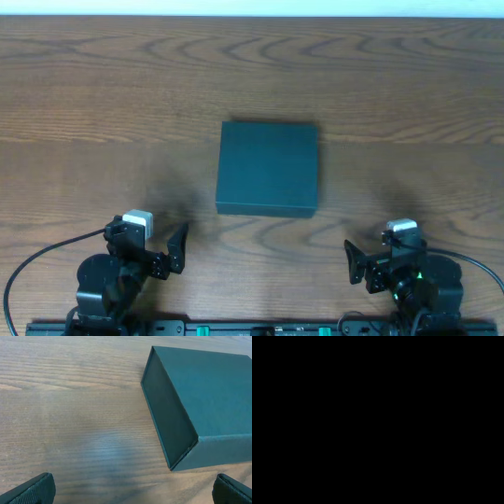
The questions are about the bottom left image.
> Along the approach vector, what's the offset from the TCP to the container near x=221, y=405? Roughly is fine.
~13 cm.
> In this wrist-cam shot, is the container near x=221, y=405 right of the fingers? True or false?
True.
